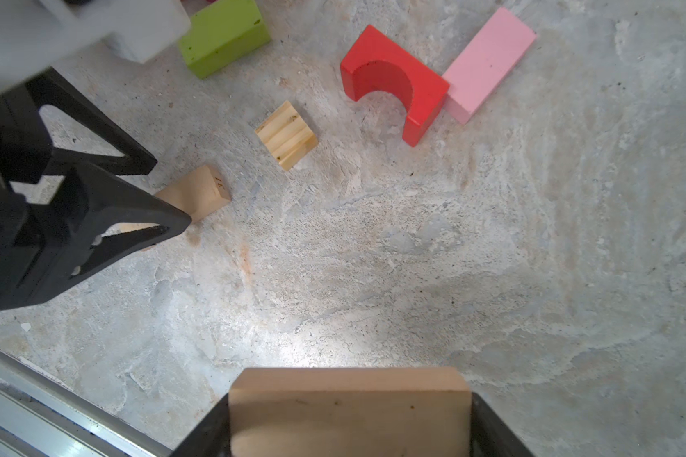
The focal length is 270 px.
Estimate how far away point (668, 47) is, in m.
0.175
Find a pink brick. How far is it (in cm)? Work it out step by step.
Position in the image: (503, 39)
Edge pixels: (464, 49), (501, 80)
Apparent span = √((501 − 464)² + (80 − 49)²) = 48 px
Real span ≈ 2.9 cm
Depth = focal length × real span ÷ apparent span = 270 × 2.9 ÷ 48 = 16.3 cm
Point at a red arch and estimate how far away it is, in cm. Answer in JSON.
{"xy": [377, 66], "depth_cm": 16.6}
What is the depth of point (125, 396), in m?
0.203
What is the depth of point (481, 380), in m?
0.180
